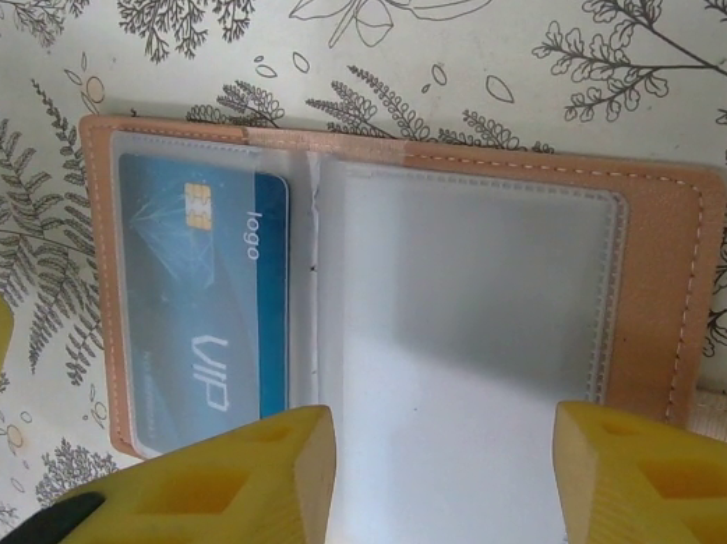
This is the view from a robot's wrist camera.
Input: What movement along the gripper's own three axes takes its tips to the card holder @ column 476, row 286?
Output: 1 cm to the right, then 1 cm up, then 3 cm forward
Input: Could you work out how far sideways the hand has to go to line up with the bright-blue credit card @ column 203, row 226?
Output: 6 cm to the left
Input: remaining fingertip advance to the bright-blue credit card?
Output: 5 cm
